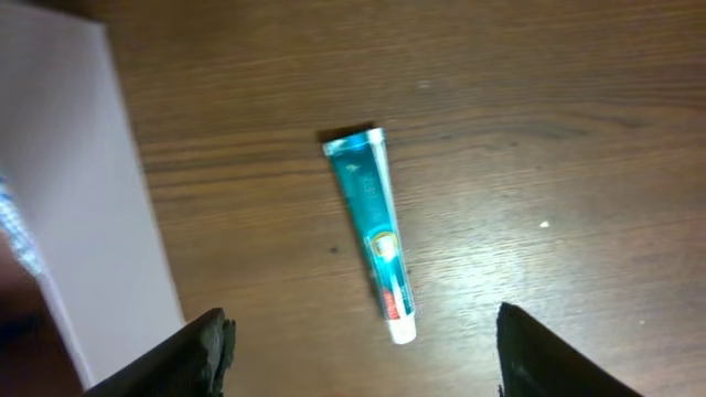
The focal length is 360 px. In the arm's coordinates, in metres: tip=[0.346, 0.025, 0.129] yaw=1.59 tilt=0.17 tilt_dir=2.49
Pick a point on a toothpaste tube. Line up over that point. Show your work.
Toothpaste tube: pixel (356, 153)
Where the gripper would land: (328, 188)
Error right in the image ≈ 0.016 m
Error up in the image ≈ 0.024 m
Image right, in the arm's axes = (cos(yaw), sin(yaw)) = (cos(1.59), sin(1.59)) = (-0.019, 1.000)
Image up, in the arm's axes = (-sin(yaw), cos(yaw)) = (-1.000, -0.019)
Move = error right × image right + error up × image up = 0.016 × (-0.019, 1.000) + 0.024 × (-1.000, -0.019) = (-0.024, 0.016) m
Target = tip + move = (0.346, 0.025) + (-0.024, 0.016) = (0.322, 0.041) m
Distance to move = √((-0.024)² + 0.016²) = 0.029 m
Lined up already (within 0.02 m)? 0.029 ≥ 0.02, so no
